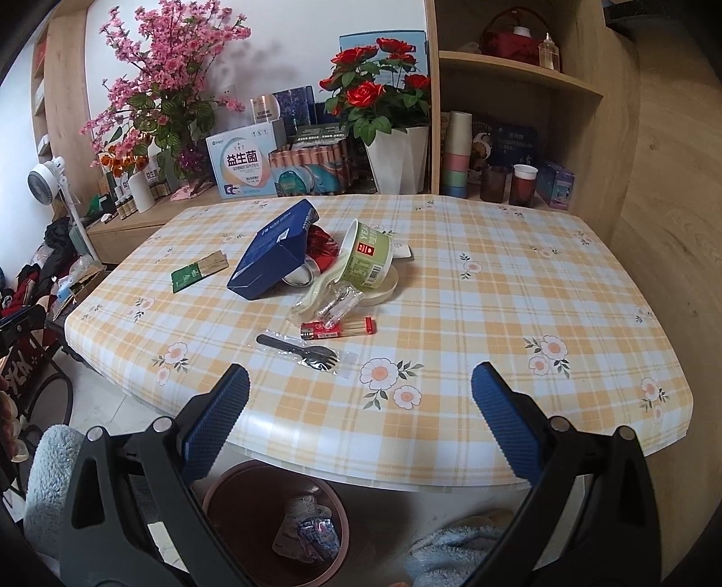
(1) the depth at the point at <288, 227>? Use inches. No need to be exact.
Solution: 15in
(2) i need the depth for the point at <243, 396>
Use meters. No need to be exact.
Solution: 0.10m
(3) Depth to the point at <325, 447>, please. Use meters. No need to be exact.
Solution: 0.22m
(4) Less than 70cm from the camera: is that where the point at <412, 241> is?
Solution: yes
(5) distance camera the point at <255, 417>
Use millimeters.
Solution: 244mm
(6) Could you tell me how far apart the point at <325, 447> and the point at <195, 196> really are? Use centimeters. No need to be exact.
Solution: 114cm
